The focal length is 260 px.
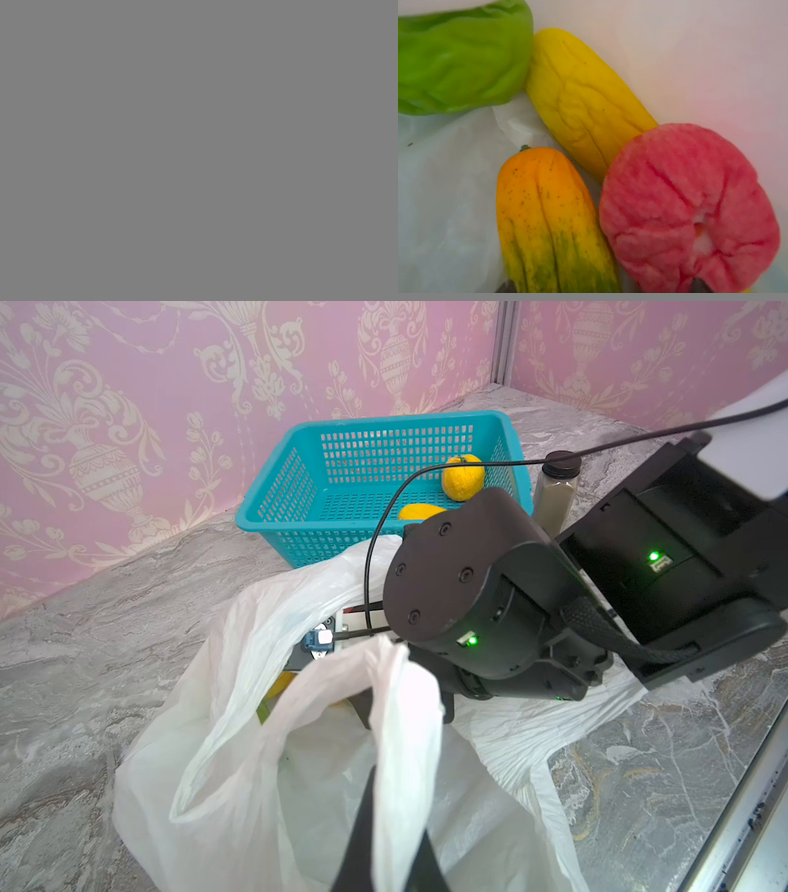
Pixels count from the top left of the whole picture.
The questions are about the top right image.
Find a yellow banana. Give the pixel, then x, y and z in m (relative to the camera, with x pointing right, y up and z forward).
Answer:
[585,96], at (-0.003, 0.025, 0.141)

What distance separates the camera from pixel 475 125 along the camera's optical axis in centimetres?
15.0

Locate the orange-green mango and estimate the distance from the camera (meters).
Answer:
[549, 240], 0.108 meters

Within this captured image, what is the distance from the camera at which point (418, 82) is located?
10.7cm

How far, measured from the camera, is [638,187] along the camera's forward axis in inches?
3.71

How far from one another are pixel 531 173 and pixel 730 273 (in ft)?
0.286

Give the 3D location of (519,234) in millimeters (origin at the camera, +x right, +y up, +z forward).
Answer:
(-29, -33, 108)

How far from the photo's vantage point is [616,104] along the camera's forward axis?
0.143 m

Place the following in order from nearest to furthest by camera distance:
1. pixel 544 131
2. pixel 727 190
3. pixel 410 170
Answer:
pixel 727 190, pixel 410 170, pixel 544 131

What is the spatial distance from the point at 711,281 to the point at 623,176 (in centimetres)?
4.7

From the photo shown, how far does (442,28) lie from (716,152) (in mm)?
111

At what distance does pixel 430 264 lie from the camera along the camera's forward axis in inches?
4.68

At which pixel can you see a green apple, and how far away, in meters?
(438, 59), 0.106 meters

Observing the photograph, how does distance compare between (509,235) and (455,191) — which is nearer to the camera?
(509,235)

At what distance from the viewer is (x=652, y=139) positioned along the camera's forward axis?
0.100 m

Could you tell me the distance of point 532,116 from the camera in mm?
168

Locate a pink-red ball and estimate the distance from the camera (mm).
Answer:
(687,211), 89 mm

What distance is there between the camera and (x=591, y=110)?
14.1 cm

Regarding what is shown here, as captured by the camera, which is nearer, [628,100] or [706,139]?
[706,139]

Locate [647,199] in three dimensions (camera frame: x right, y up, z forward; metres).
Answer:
(0.019, -0.017, 0.092)

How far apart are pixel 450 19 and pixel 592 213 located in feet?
0.301
